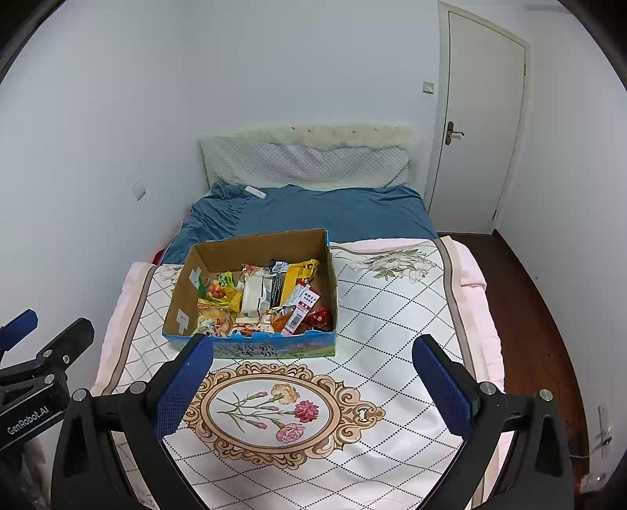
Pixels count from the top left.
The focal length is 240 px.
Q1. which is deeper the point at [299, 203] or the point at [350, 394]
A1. the point at [299, 203]

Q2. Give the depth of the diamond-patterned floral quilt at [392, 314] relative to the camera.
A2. about 0.43 meters

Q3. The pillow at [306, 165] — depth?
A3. about 1.51 meters

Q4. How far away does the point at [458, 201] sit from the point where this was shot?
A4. about 1.69 meters

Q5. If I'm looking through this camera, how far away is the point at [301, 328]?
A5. about 0.46 meters

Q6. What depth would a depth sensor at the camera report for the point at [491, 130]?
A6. about 1.22 meters

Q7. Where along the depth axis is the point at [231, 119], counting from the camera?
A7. about 1.35 meters

